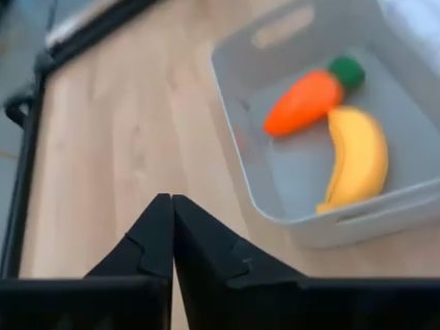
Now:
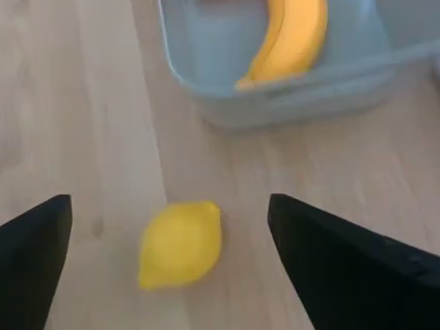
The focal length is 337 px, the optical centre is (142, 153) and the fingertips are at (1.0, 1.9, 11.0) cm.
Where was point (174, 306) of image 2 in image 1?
out of view
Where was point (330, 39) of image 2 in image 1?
[396, 161]
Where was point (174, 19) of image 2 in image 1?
[256, 159]
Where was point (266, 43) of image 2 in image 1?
[335, 172]
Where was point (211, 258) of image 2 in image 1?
out of view
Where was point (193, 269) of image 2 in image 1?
out of view
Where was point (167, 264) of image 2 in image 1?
out of view
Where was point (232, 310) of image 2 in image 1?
out of view
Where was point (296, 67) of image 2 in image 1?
[365, 191]
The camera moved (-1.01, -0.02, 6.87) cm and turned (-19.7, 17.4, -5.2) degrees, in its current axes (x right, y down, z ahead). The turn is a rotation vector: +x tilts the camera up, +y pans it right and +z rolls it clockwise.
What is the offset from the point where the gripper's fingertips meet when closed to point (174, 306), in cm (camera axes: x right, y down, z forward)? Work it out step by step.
Match in image 1: out of view, so can't triangulate
Estimated depth ~ 20.6 cm
Right of the camera = (x - centre x) * depth / focal length = (174 - 142) * 20.6 / 337 = 2.0 cm
Down from the camera = (y - centre y) * depth / focal length = (306 - 153) * 20.6 / 337 = 9.4 cm
Offset = (right, down, depth) - fingertips = (2.0, 9.4, 20.6) - (1.0, 1.9, 11.0) = (1.0, 7.5, 9.6) cm
Between the fingers? no
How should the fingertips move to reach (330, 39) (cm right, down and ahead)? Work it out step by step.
Match in image 1: (396, 161)
Lens distortion: small
With the camera's turn undone = (396, 161) rotated by (19.7, -17.4, 5.2) degrees = (271, 65)
Disparity in x = 271 - 330 = -59 px
Pixels from centre = 271 - 142 = 129 px
Depth = (focal length * move right - pixels from centre * move ahead) / disparity = (337 * (-1.01) - 129 * 6.87) / (-59) = (-340.37 - 886.23) / (-59) = -1226.6 / (-59) = 20.8 cm
Right of the camera = (x - centre x) * depth / focal length = (330 - 142) * 20.8 / 337 = 11.6 cm
Down from the camera = (y - centre y) * depth / focal length = (39 - 153) * 20.8 / 337 = -7.0 cm
Offset = (right, down, depth) - fingertips = (11.6, -7.0, 20.8) - (1.0, 1.9, 11.0) = (10.6, -8.9, 9.8) cm
Between the fingers? no
